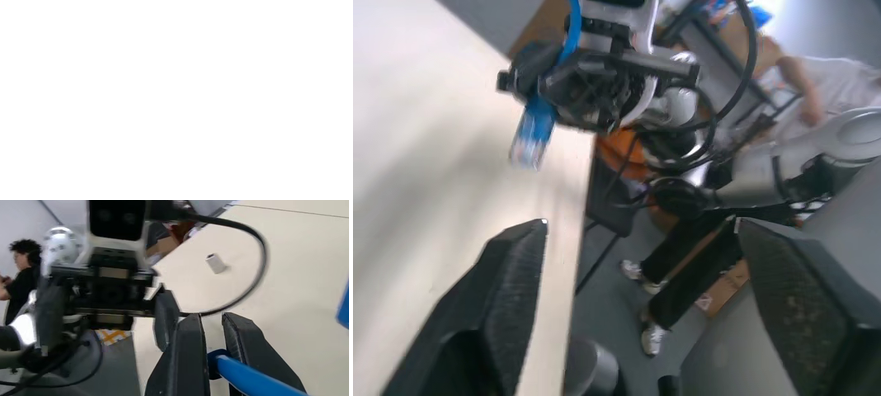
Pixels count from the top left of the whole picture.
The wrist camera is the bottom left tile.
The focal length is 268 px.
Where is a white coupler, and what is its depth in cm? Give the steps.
Position in the image: (214, 262)
Edges: (209, 254), (222, 272)
Apparent size = √((222 − 209)² + (272 − 254)²) = 22 px
Actual size ≈ 4.0 cm
Distance from the camera = focal length × actual size / apparent size = 268 × 4.0 / 22 = 48.7 cm
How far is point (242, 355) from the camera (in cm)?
7.1
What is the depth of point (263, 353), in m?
0.07
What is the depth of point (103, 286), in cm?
19.1
